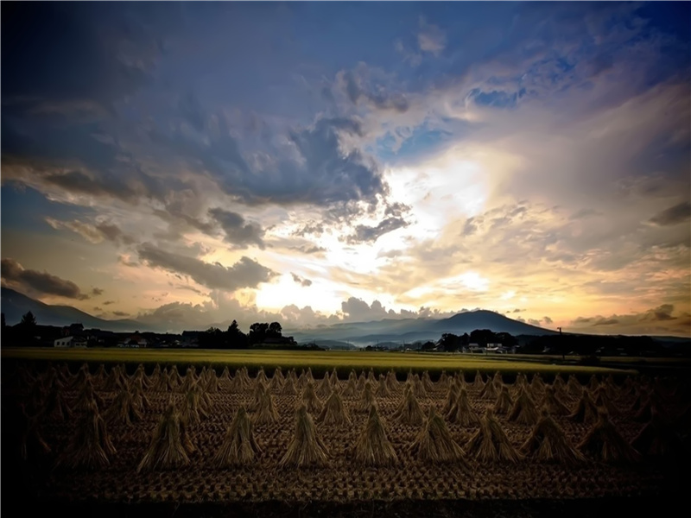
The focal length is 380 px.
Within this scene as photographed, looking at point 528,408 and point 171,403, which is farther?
point 528,408

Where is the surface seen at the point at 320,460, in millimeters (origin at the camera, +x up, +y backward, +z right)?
(-4703, -8914, -574)

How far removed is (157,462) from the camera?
8.38 meters

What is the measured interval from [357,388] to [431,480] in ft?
42.1

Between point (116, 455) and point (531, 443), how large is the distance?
10.5 metres

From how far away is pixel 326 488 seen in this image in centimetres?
764

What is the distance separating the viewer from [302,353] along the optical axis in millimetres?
43594

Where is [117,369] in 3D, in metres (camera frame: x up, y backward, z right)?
(-5.83, -20.09, -11.96)

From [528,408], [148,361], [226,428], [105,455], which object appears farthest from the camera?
[148,361]

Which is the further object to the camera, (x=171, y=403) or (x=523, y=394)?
(x=523, y=394)

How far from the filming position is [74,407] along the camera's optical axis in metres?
12.8

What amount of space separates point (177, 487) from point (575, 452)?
9433 mm

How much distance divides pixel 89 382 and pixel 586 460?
16.5m

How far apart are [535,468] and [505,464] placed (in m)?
0.68

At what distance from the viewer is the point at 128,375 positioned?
2575 centimetres

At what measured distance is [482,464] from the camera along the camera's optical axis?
9414 millimetres

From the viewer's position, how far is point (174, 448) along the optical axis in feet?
28.0

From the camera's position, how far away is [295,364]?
88.4 ft

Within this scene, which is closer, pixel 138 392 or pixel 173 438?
pixel 173 438

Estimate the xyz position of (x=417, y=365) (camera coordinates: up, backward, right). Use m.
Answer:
(-8.08, -28.97, 5.47)

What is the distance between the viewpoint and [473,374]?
28844mm

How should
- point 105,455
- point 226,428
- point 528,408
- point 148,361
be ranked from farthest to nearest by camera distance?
point 148,361 > point 528,408 > point 226,428 > point 105,455

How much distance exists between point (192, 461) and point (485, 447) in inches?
284
